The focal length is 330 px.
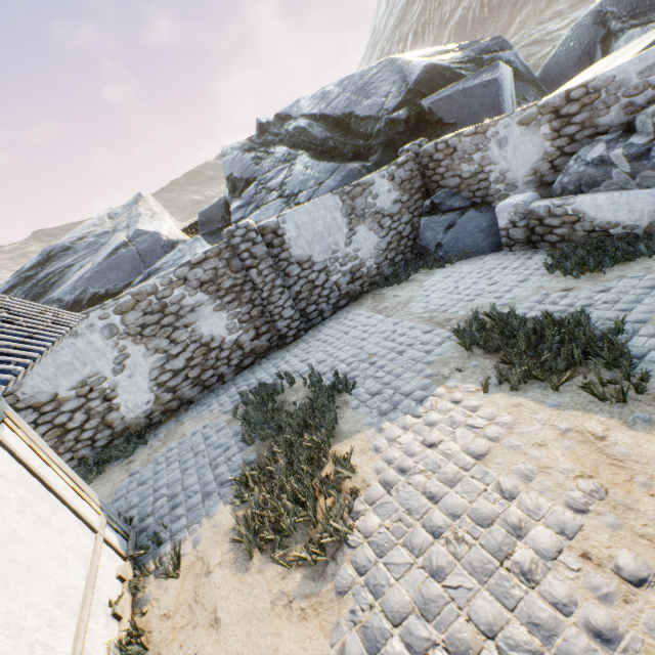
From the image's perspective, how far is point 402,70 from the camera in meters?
12.8

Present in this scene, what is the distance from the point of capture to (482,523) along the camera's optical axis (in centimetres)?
305

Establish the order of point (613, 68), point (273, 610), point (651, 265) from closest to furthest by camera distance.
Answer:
point (273, 610)
point (651, 265)
point (613, 68)

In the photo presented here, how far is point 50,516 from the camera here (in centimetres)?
351

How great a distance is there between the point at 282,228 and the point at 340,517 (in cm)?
664

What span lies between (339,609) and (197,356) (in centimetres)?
615

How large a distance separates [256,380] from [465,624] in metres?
5.93

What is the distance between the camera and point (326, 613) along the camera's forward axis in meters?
2.92

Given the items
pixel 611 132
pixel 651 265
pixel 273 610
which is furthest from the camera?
pixel 611 132

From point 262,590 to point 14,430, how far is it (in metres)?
3.31

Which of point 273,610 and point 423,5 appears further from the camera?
point 423,5

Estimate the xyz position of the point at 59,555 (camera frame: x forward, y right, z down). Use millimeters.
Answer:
(3316, -2710, 2306)

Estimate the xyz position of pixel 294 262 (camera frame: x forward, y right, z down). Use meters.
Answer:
(8.53, -0.87, -1.69)

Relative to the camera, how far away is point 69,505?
12.6 ft

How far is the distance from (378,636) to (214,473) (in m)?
3.47

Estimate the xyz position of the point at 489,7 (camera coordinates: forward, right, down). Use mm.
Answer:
(57500, 28480, -56152)

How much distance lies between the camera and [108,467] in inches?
271

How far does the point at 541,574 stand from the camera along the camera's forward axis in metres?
2.56

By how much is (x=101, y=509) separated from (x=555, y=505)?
17.5 feet

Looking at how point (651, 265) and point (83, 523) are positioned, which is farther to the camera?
point (651, 265)

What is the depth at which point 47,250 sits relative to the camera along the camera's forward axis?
1772 centimetres

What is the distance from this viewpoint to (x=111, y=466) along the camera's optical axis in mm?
6883

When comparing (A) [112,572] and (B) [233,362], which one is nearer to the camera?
(A) [112,572]
